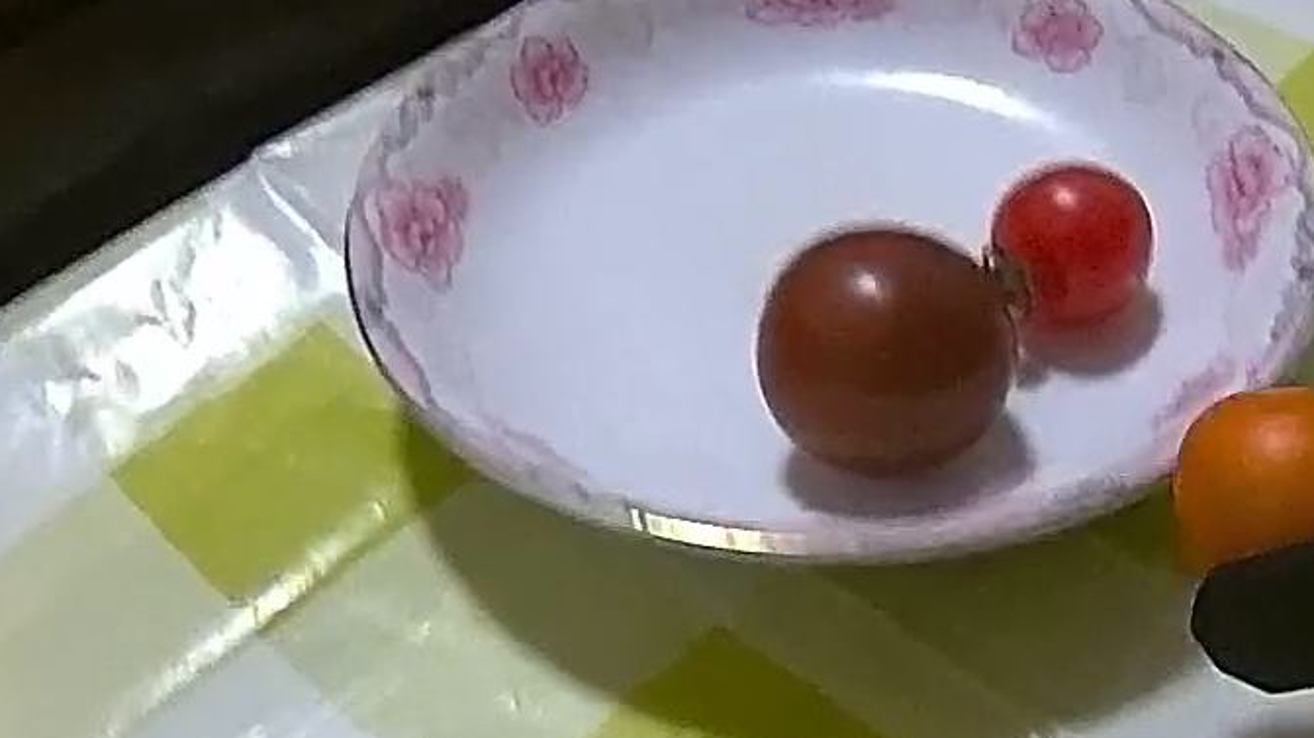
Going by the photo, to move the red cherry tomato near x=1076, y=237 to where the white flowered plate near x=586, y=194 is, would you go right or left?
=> left
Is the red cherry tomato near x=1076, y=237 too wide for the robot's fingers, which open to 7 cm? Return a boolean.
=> false
